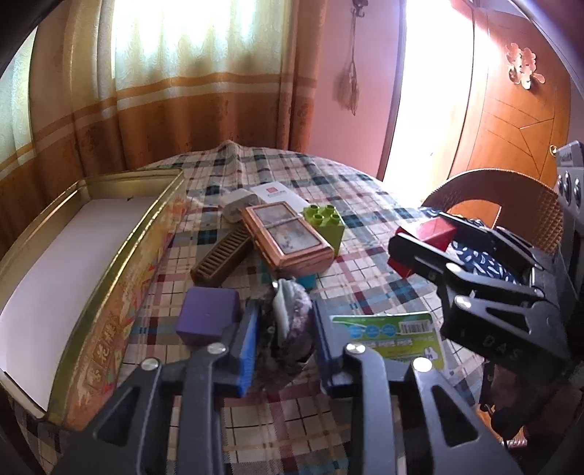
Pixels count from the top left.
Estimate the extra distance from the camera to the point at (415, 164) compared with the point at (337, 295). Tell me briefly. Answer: Something like 1.04 meters.
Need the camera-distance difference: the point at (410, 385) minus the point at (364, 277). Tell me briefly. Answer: -0.13 meters.
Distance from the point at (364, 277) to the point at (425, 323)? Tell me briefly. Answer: Looks like 0.08 meters.
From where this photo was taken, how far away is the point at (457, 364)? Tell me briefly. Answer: 0.11 meters, roughly.
